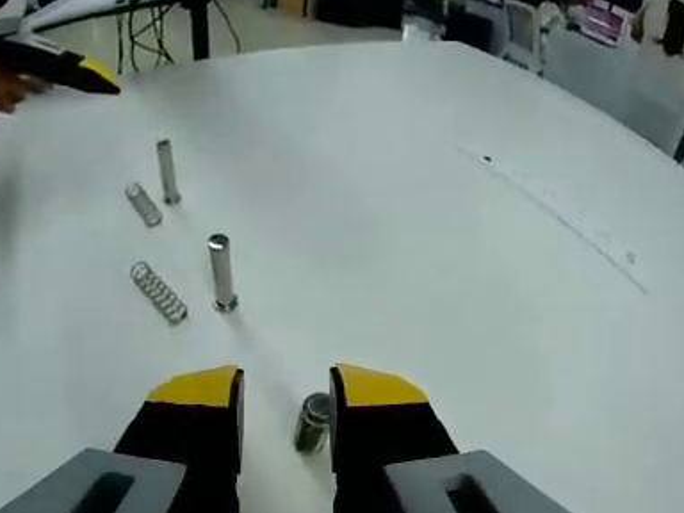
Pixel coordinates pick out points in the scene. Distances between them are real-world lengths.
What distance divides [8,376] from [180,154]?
0.28m

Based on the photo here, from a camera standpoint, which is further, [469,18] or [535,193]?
[469,18]

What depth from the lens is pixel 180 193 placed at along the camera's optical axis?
316 mm

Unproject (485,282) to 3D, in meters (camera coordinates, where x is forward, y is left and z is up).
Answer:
(0.291, -0.117, -0.023)

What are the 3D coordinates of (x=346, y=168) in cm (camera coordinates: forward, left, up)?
(38.3, -0.6, 9.1)

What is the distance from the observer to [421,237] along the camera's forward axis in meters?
0.32

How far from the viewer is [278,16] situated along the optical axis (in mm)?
4232

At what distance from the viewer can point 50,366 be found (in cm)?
17.7

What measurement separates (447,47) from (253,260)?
3.181ft

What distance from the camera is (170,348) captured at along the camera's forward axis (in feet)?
0.69

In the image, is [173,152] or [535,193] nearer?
[173,152]

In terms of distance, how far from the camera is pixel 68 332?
0.20m

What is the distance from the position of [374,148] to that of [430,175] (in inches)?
2.90

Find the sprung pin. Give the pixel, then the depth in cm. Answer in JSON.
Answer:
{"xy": [310, 421], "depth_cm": 15.6}

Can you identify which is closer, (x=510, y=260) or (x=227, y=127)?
(x=510, y=260)

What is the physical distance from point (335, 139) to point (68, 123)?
1.195 feet

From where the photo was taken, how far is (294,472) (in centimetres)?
17.2

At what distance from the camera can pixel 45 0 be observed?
2.97 meters
